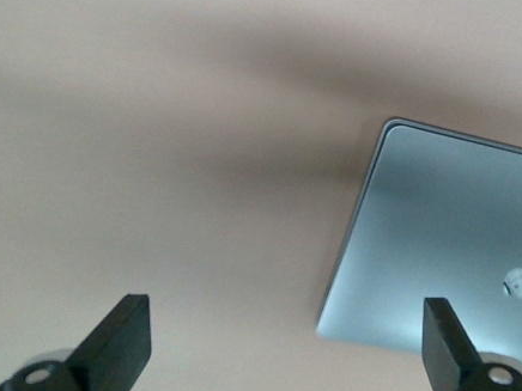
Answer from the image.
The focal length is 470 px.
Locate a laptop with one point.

(516, 257)

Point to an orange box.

No orange box in view.

